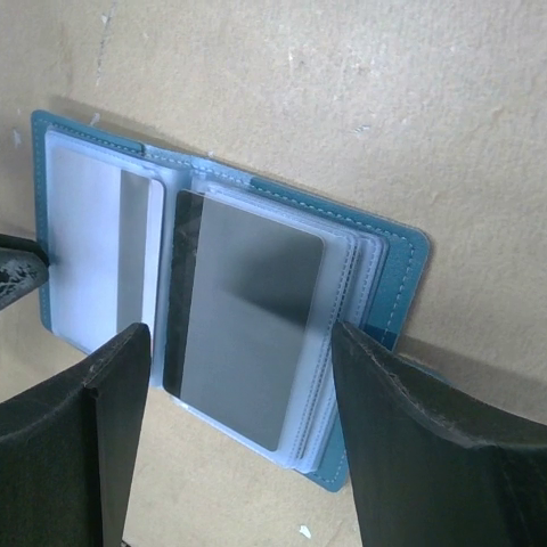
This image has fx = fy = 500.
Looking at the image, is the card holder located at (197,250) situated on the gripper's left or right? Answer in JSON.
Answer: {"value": "left"}
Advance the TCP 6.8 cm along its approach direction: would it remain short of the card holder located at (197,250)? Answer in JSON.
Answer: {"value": false}
